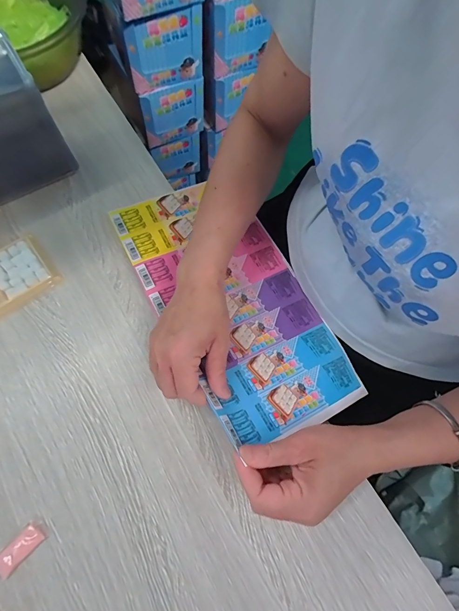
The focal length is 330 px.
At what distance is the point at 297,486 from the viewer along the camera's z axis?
25.8cm

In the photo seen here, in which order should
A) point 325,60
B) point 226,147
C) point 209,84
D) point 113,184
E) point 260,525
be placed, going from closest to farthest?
point 325,60
point 260,525
point 226,147
point 113,184
point 209,84

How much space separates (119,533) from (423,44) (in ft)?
1.43

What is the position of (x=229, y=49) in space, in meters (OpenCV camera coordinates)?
(0.000, -0.508, 0.647)

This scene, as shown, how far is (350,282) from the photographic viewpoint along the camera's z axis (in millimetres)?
340

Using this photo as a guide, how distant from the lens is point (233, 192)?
13.32 inches

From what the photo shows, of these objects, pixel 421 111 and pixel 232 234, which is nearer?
pixel 421 111

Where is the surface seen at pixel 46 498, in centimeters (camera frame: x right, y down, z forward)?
(-17.8, 18.7, 31.6)

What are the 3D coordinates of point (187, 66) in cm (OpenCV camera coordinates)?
(-8.4, -48.1, 65.5)

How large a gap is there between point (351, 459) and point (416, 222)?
193 millimetres

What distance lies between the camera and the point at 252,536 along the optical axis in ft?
1.02

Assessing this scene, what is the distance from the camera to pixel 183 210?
42.5 cm

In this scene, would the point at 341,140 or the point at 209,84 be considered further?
the point at 209,84

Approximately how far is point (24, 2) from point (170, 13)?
226 mm

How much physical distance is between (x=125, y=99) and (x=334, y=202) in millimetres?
733

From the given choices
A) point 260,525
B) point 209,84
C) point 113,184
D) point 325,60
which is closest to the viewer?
point 325,60

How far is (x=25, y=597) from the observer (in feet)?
0.95

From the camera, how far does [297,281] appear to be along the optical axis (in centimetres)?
40.1

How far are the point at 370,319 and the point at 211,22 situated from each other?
0.62 meters

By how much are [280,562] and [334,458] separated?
0.12m

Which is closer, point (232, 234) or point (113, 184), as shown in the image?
point (232, 234)

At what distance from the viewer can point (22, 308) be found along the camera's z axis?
1.238 ft

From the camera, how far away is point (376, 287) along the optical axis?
0.953ft
